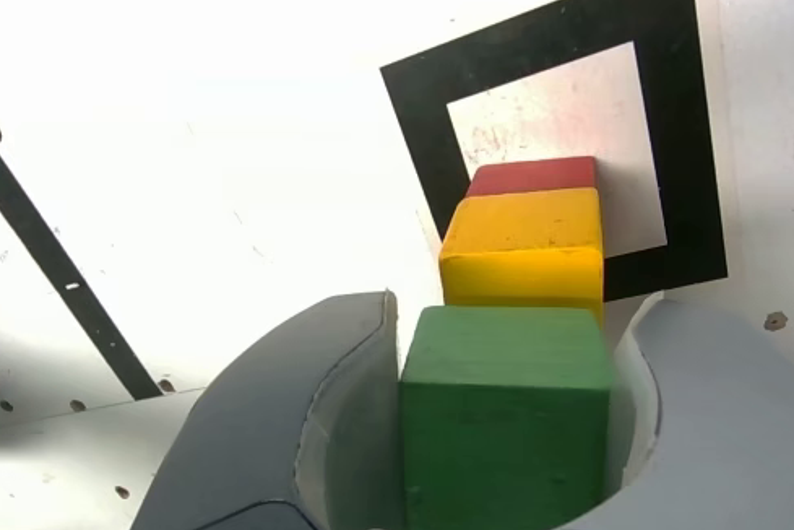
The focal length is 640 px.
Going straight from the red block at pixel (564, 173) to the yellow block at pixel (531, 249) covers 6.9 centimetres.
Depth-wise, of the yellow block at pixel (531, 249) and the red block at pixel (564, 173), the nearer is the yellow block.
